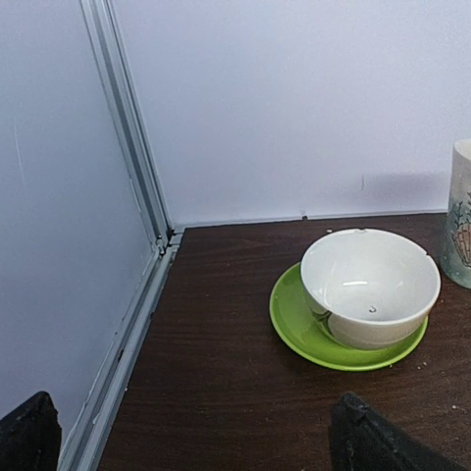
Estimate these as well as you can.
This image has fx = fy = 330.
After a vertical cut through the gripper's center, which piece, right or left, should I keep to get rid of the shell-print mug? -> Left.
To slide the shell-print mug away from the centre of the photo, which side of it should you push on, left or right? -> Left.
